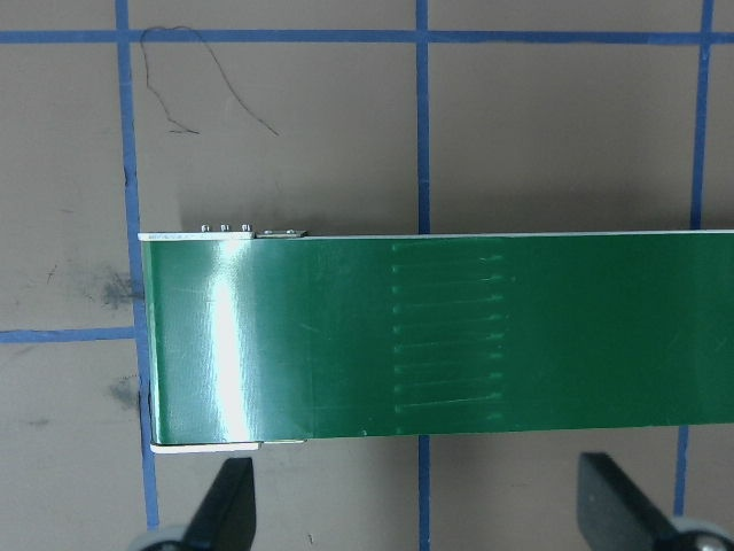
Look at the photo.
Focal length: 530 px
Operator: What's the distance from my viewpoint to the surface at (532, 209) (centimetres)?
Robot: 45.8 cm.
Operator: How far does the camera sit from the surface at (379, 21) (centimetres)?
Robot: 43.5 cm.
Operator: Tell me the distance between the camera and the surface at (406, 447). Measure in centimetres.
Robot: 47.4 cm.
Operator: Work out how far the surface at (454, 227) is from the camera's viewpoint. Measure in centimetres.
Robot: 45.6 cm.
